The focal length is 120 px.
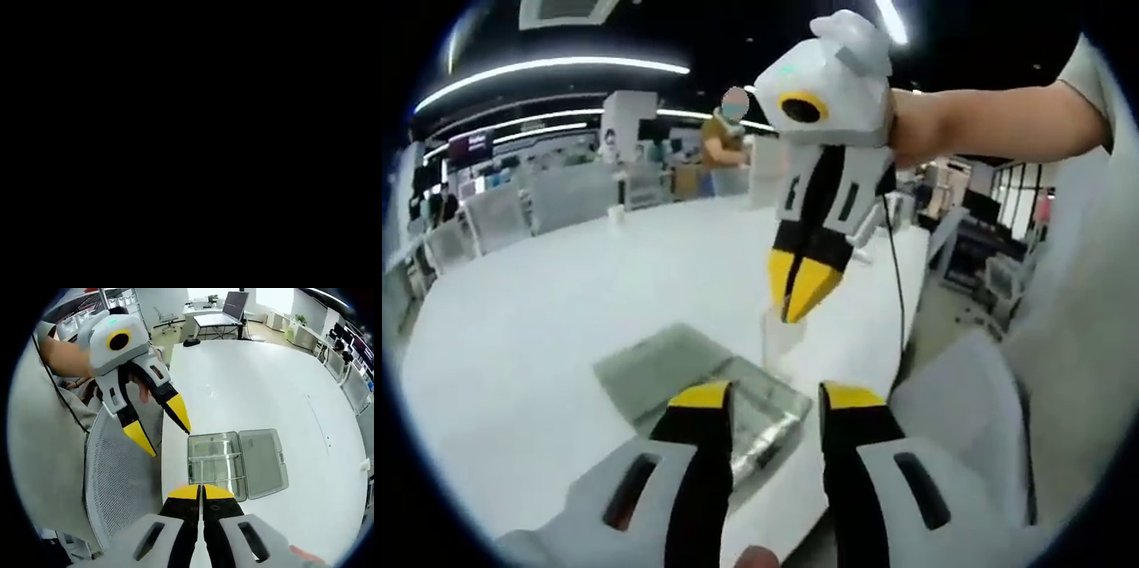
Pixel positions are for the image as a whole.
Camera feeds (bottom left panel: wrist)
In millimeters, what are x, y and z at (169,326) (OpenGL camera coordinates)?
(-844, 3196, -2723)

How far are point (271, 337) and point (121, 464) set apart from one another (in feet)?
12.918

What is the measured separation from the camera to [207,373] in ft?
1.468

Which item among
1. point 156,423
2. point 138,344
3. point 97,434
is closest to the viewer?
point 138,344

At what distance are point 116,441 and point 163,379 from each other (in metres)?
0.207

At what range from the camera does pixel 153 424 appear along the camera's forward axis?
36.0cm

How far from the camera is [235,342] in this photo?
1.881 ft

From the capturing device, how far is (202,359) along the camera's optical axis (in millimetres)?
501

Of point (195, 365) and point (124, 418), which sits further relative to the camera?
point (195, 365)

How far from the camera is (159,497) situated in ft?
0.953

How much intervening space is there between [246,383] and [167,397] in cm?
36.7

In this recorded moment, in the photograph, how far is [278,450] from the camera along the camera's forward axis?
266 mm

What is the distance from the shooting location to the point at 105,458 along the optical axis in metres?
0.214

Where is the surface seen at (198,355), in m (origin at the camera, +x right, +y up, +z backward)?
(0.012, 0.361, -0.519)

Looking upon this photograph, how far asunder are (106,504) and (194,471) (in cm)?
21.5

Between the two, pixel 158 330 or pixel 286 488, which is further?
pixel 158 330

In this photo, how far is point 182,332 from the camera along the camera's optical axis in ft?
7.675

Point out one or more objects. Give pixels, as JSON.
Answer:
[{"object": "mesh chair", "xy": [123, 474]}]
